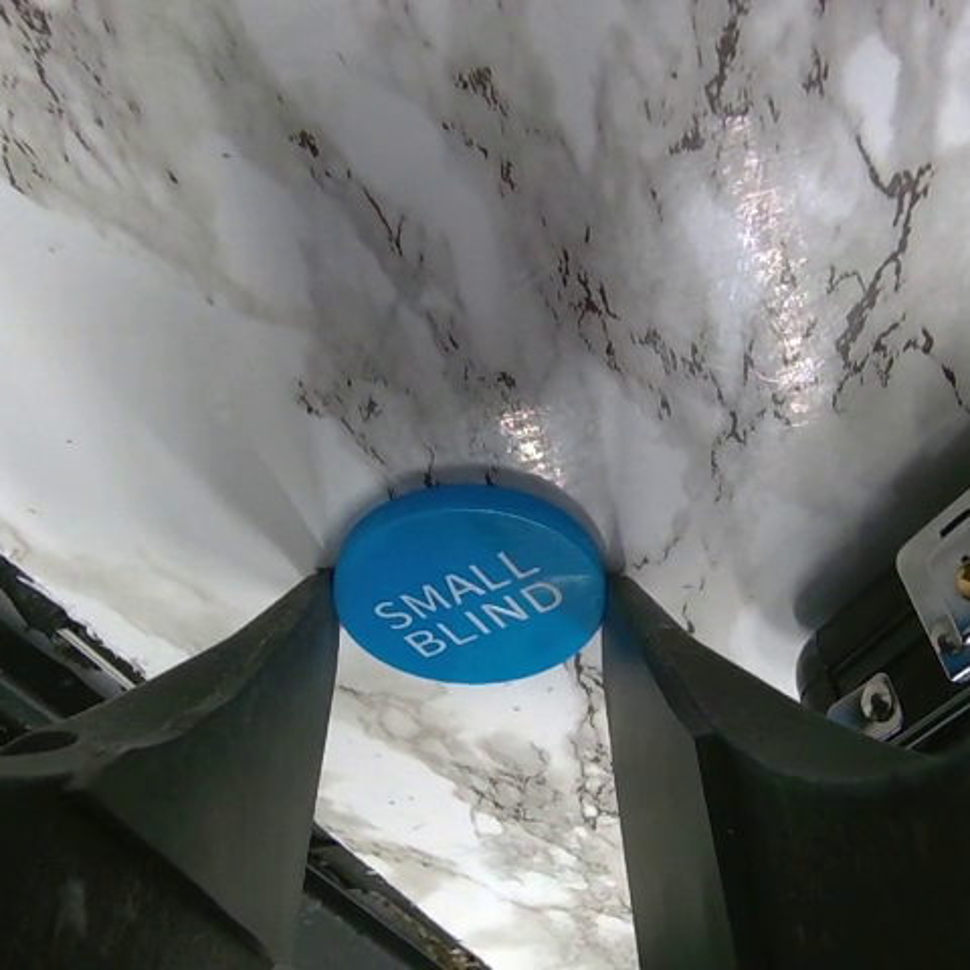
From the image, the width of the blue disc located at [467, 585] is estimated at 1.9 in.
